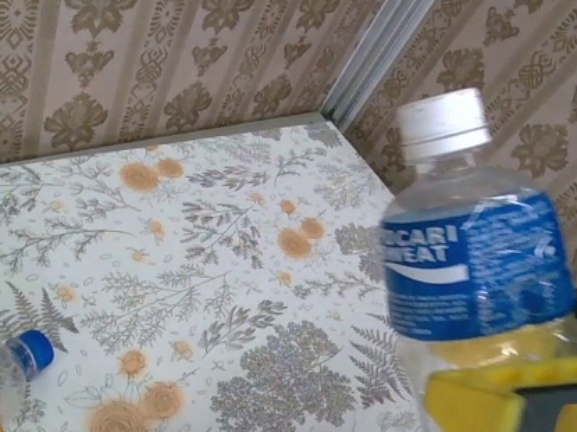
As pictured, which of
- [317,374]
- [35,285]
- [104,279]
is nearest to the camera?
[35,285]

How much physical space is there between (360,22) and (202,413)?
54.3cm

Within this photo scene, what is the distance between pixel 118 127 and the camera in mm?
593

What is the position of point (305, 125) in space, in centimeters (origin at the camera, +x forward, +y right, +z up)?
(77.0, 2.3, 12.6)

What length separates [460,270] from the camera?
190 mm

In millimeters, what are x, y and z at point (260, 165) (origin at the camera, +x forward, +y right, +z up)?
(666, -35, 61)

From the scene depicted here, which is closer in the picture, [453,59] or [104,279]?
[104,279]

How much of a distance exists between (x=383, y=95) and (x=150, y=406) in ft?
1.86

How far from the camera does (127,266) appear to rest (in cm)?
48.5

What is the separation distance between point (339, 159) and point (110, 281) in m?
0.39

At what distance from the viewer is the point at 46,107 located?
0.51m

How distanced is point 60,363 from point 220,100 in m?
0.38

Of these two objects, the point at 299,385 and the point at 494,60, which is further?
the point at 494,60

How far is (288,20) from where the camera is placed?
637mm

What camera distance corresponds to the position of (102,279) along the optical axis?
1.524ft

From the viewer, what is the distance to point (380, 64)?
0.79 m

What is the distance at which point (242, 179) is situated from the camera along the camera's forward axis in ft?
2.08

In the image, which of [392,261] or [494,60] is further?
[494,60]

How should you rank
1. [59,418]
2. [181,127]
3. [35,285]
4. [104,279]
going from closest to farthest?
[59,418], [35,285], [104,279], [181,127]

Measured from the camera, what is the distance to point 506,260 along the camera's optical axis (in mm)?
188

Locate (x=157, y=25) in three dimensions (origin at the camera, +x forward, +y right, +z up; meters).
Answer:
(0.519, -0.125, 0.182)

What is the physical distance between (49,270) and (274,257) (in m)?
0.23

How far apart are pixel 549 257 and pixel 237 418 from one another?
318mm
